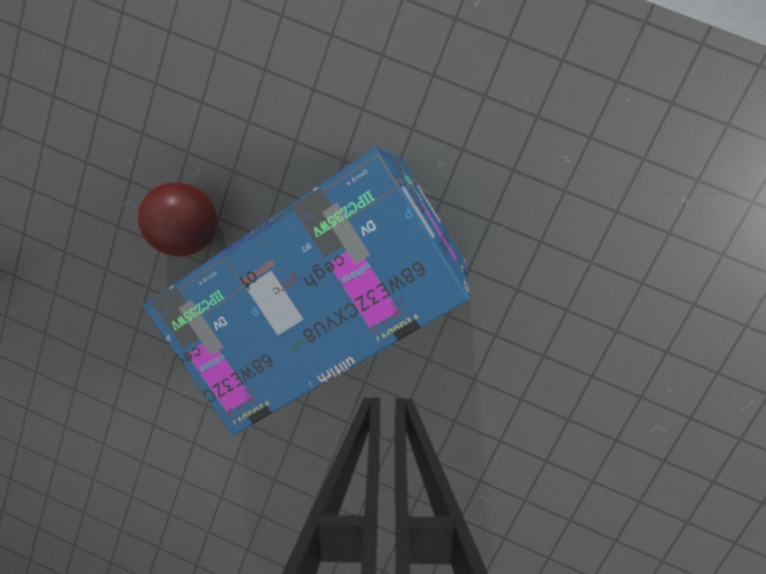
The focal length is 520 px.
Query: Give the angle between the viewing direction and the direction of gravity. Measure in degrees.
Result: 14°
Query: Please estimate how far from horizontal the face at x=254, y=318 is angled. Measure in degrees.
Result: 0°
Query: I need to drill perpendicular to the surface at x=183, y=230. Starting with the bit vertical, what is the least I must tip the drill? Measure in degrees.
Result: 37°
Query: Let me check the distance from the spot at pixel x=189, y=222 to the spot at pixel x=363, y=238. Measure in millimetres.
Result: 123 mm
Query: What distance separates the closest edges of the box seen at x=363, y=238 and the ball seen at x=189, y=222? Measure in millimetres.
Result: 18 mm
